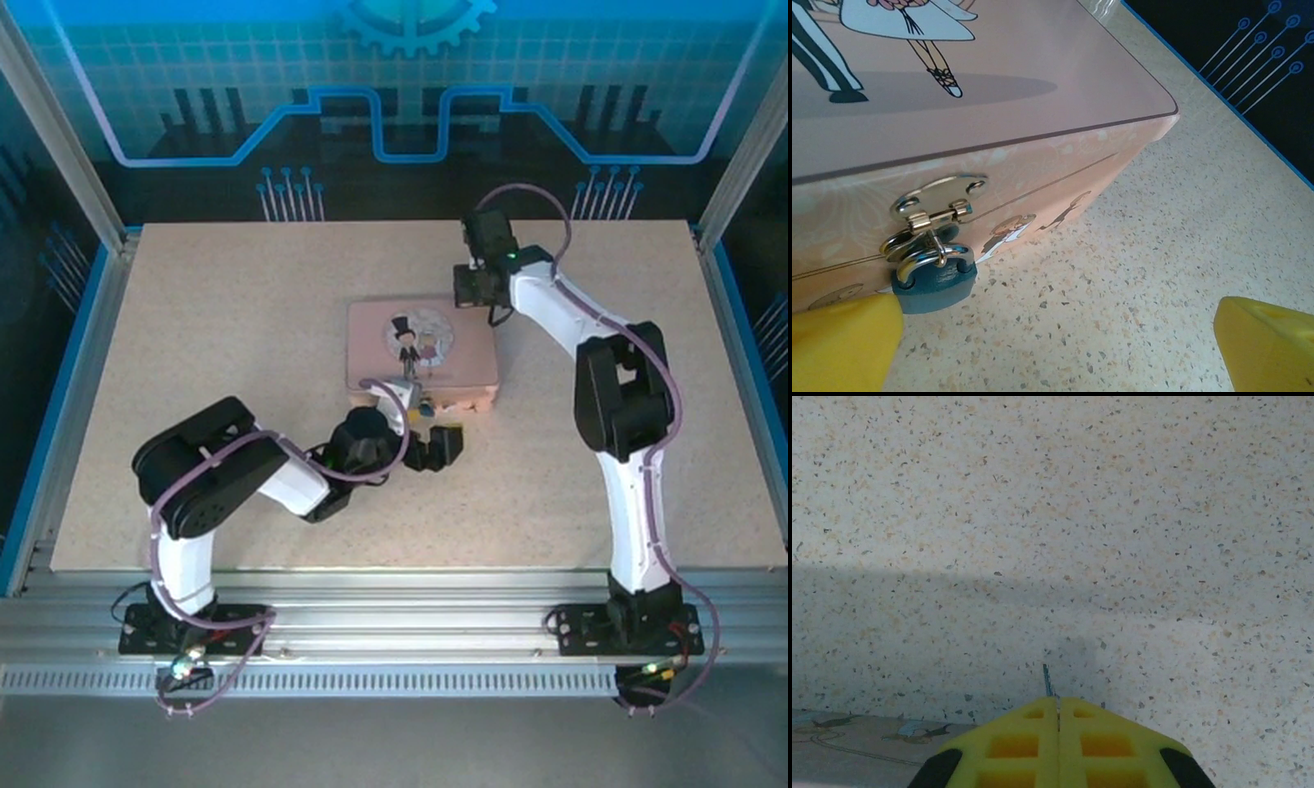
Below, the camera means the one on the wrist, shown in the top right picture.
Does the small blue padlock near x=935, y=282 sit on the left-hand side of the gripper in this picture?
Yes.
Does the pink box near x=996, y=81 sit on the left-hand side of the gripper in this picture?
Yes.
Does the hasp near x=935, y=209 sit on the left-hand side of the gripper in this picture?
Yes.
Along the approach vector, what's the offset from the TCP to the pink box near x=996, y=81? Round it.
About 2 centimeters.
